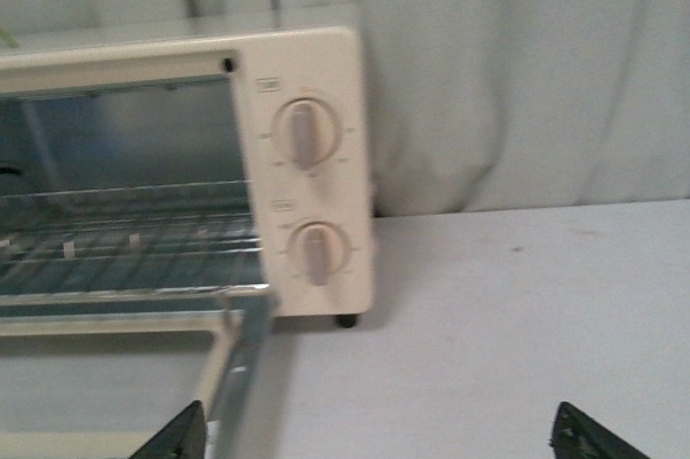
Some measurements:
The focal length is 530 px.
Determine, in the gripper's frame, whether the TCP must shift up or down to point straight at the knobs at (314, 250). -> down
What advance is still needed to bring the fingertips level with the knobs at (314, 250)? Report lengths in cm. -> 21.5 cm
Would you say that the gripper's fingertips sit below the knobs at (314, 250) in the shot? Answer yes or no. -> yes
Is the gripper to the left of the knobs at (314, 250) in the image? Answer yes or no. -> no
